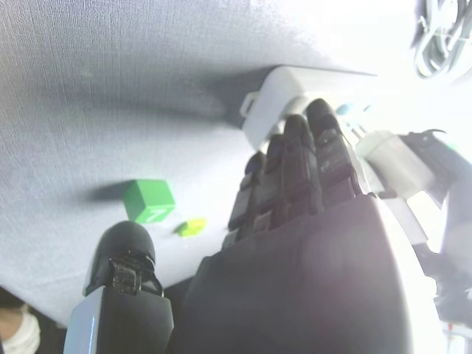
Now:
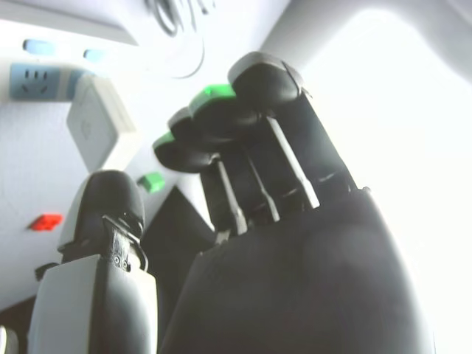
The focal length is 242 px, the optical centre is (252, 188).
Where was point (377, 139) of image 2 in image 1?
out of view
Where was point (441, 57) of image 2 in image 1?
out of view
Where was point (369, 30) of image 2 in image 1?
out of view
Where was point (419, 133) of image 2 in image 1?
out of view
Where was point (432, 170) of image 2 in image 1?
out of view
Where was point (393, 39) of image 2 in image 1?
out of view
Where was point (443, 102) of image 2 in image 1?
out of view
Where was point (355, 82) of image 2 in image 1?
out of view
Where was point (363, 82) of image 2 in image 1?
out of view
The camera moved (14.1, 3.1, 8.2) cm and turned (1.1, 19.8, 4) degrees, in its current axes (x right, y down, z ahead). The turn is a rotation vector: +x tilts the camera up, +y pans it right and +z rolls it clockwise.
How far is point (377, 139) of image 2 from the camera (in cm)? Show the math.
In image 1: out of view, so can't triangulate
Estimated depth ≈ 47.3 cm
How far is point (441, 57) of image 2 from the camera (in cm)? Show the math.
In image 1: out of view, so can't triangulate
Estimated depth ≈ 37.7 cm
